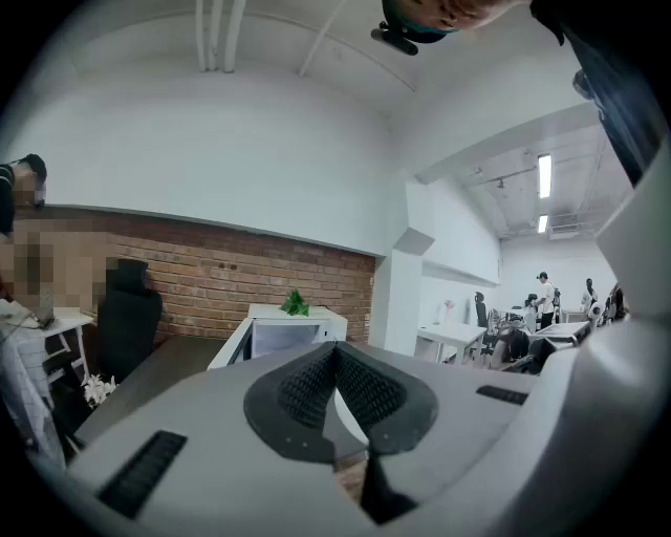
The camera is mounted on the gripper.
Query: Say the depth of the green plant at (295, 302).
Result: Roughly 705 mm
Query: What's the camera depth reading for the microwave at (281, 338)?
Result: Roughly 829 mm
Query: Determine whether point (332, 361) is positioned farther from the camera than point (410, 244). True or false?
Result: False
